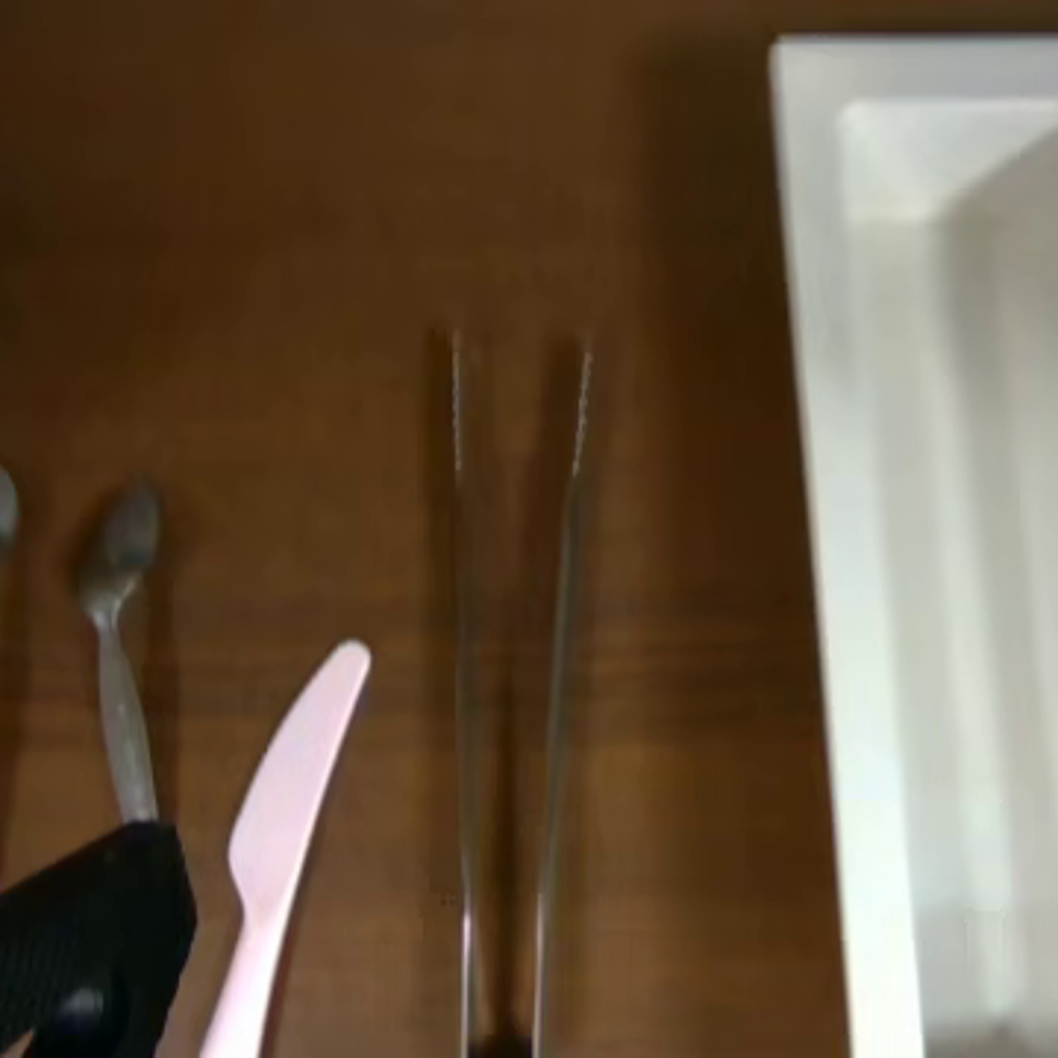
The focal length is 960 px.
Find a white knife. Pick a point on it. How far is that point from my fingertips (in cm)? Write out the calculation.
Where the fingertips would meet: pixel (636, 869), depth ≈ 9.5 cm
White knife: pixel (280, 806), depth ≈ 27.9 cm
Forward = object depth − fingertip depth = 27.9 − 9.5 = 18.4 cm
Right of the fingertips ≈ -10.6 cm
Down from the fingertips ≈ 4.7 cm
Straight-line distance = √(forward² + right² + down²) = √(18.4² + (-10.6)² + 4.7²) = 21.7 cm
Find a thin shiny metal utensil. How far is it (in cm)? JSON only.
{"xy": [574, 489], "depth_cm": 30.0}
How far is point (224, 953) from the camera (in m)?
0.27
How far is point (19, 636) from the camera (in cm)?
28.6
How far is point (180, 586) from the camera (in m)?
0.29
